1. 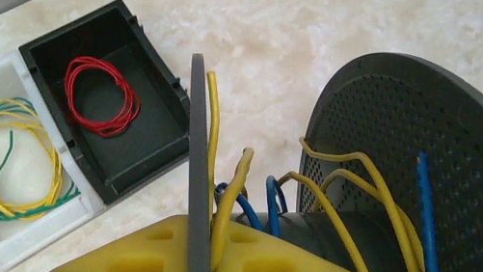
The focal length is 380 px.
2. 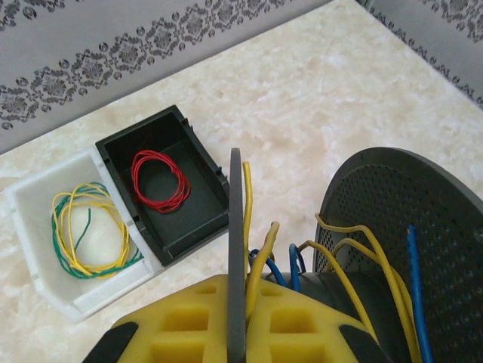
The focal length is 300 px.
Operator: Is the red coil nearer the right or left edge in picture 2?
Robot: Left
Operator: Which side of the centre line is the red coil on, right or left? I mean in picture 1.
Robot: Left
